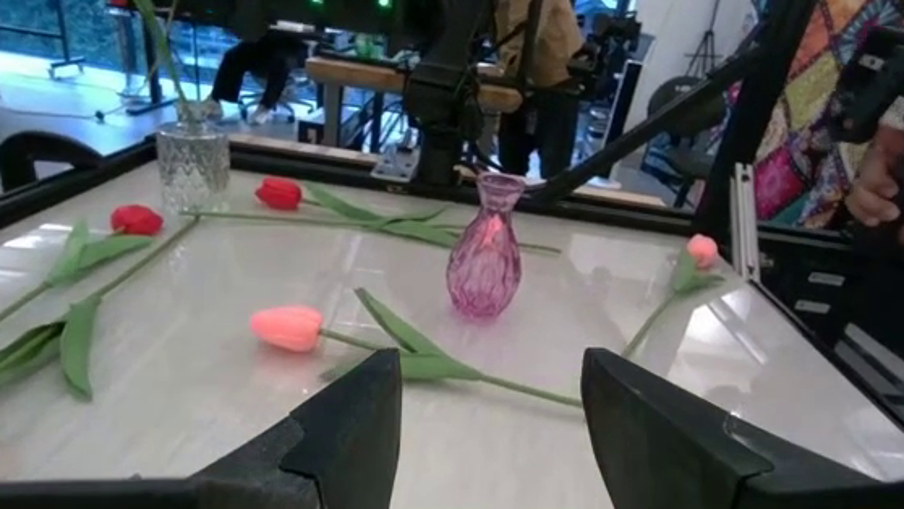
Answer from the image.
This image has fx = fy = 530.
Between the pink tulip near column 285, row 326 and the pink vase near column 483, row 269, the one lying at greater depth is the pink vase.
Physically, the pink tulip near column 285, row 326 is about 0.04 meters in length.
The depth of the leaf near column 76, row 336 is 0.32 meters.
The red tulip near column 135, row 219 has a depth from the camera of 0.46 meters.
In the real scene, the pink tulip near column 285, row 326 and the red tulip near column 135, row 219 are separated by 0.22 meters, point to point.
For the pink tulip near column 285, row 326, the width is 0.03 meters.
